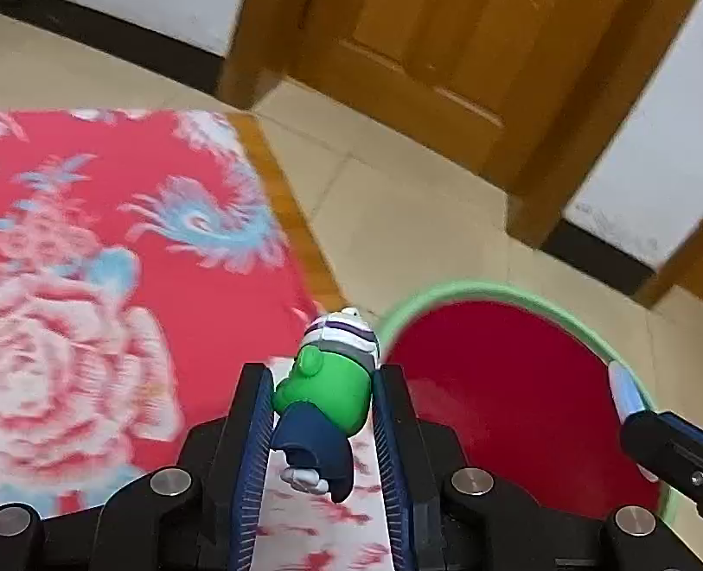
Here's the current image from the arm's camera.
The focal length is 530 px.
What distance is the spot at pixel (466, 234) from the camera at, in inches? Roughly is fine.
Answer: Roughly 54 inches
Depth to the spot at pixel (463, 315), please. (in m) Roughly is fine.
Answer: Roughly 0.40 meters
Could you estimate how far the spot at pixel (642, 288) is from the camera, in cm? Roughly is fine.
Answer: Roughly 141 centimeters
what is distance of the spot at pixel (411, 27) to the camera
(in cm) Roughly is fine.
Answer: Roughly 137 centimeters
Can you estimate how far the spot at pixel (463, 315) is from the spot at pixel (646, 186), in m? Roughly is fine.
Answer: Roughly 1.10 meters
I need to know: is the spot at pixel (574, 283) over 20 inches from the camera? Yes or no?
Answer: Yes
